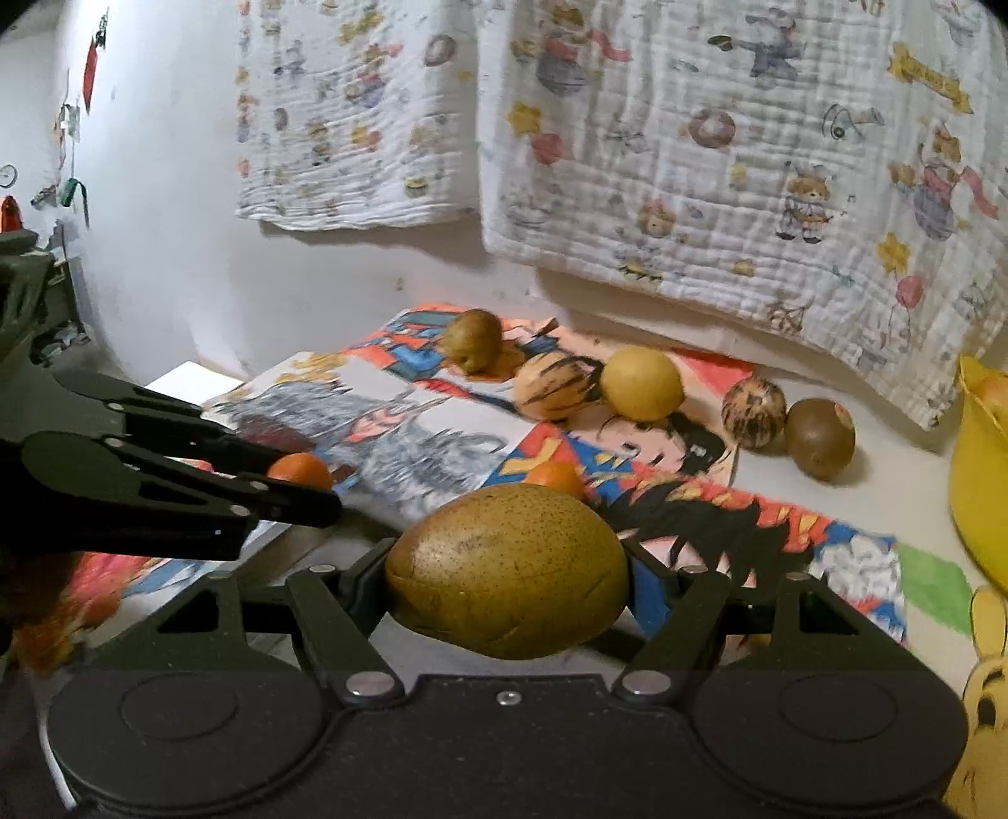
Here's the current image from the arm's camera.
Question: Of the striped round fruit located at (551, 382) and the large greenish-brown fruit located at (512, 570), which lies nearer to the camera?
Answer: The large greenish-brown fruit, I think.

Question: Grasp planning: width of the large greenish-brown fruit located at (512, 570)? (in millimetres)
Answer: Best guess: 59 millimetres.

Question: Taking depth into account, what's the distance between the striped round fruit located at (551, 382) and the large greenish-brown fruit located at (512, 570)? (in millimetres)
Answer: About 225 millimetres, straight-line.

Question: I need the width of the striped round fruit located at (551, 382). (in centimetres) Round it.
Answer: Roughly 5 centimetres.

